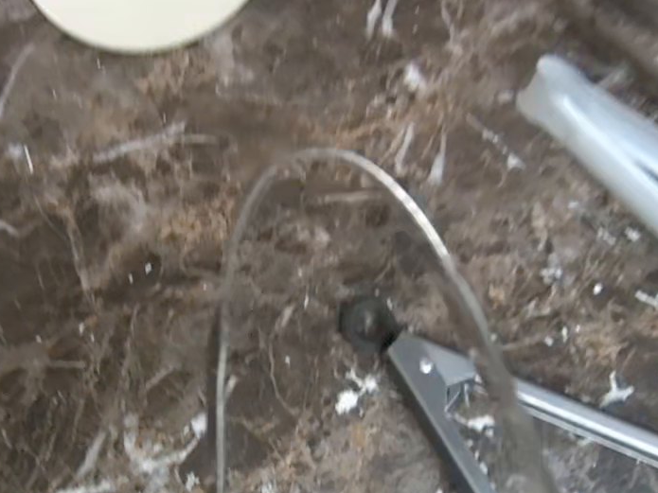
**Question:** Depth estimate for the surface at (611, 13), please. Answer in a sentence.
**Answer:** Relative to the camera, the surface at (611, 13) sits at a depth of 33.9 cm.

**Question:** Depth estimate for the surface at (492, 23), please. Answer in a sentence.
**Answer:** Relative to the camera, the surface at (492, 23) sits at a depth of 33.2 cm.

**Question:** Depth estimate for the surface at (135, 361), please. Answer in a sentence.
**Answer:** Relative to the camera, the surface at (135, 361) sits at a depth of 27.2 cm.

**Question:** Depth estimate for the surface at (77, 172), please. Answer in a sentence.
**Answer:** Relative to the camera, the surface at (77, 172) sits at a depth of 29.0 cm.

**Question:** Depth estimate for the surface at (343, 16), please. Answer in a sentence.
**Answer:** Relative to the camera, the surface at (343, 16) sits at a depth of 32.5 cm.

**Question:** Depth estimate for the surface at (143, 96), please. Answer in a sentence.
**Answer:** Relative to the camera, the surface at (143, 96) sits at a depth of 30.3 cm.

